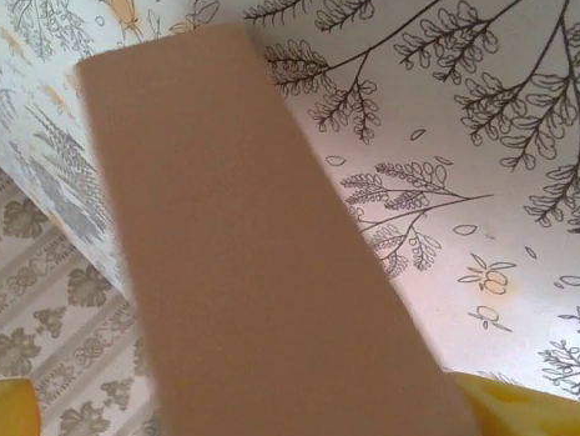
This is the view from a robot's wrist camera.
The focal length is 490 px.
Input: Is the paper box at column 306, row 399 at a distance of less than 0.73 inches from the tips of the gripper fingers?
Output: nope
